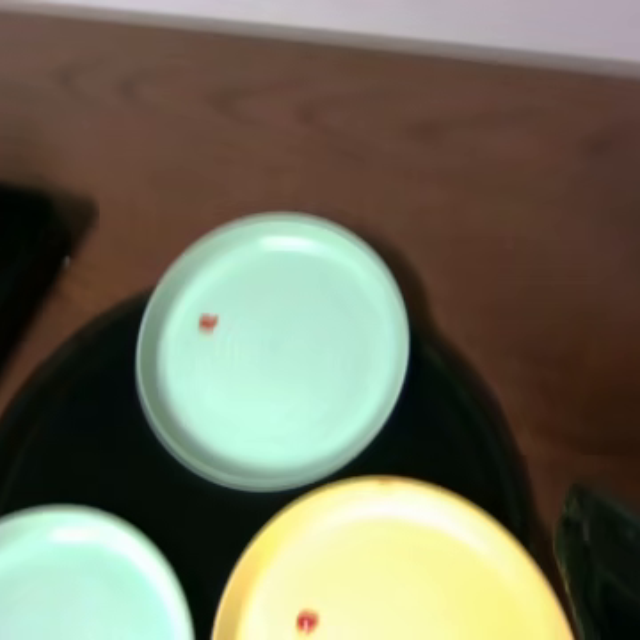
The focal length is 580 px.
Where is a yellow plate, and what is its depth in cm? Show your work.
Position in the image: (383, 560)
Edge pixels: (240, 558), (530, 558)
Apparent size = 530 - 240 = 290 px
Real size ≈ 15.7 cm
Depth = focal length * real size / apparent size = 580 * 15.7 / 290 = 31.4 cm
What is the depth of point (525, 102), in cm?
46.9
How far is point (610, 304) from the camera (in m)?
0.38
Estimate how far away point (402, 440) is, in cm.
36.7
